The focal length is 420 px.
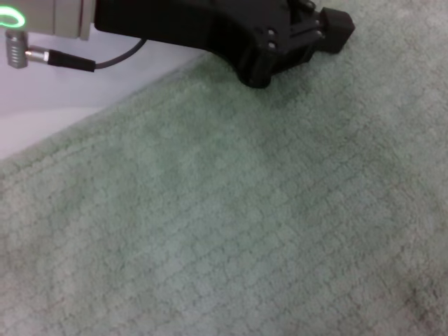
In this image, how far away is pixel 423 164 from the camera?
22.9 centimetres

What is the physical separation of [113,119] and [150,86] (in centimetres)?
3.1

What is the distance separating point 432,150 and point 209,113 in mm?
125

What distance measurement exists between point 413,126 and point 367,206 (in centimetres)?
5.4

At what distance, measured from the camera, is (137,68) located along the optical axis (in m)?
0.274

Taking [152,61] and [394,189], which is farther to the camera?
[152,61]

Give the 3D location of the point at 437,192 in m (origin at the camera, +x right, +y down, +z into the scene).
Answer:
(0.109, 0.012, 0.222)

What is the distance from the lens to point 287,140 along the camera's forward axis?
0.789 ft

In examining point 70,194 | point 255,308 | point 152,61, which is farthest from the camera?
point 152,61

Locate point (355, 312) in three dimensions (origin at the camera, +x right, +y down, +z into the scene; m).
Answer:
(0.060, 0.068, 0.203)

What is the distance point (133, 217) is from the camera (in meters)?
0.230

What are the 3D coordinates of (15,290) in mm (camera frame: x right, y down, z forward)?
(-109, 62, 218)

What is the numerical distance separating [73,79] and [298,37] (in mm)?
145

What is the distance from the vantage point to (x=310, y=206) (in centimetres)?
22.5

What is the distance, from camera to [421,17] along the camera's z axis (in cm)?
26.5

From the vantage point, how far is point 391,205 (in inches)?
8.74

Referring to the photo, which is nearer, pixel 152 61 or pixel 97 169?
pixel 97 169

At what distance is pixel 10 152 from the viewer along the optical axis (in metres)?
0.257

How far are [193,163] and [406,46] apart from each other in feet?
0.479

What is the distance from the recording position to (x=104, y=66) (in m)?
0.262

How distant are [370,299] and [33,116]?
0.722 feet

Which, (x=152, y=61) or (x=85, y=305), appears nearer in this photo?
(x=85, y=305)

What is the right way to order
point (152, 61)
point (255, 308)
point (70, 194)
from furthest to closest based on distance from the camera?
point (152, 61) → point (70, 194) → point (255, 308)
